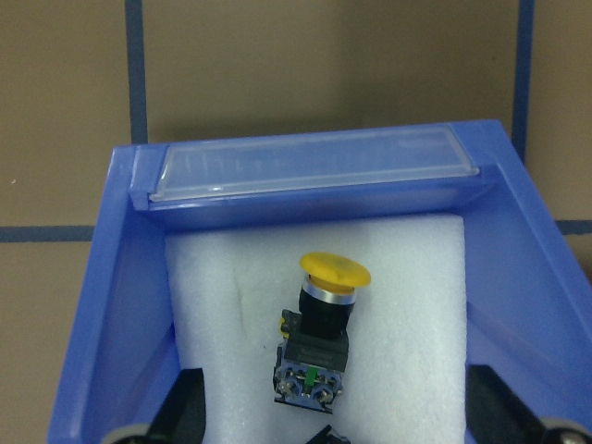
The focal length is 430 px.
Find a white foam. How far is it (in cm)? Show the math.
Position in the image: (235, 277)
Edge pixels: (177, 336), (465, 328)
Size in the image = √((465 - 177)² + (336 - 328)²) = 288 px
Physical size ≈ 17.1 cm
Depth = focal length × physical size / size in the image = 430 × 17.1 / 288 = 25.5 cm
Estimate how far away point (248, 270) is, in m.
0.246
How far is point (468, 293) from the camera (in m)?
0.250
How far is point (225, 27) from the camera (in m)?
0.255
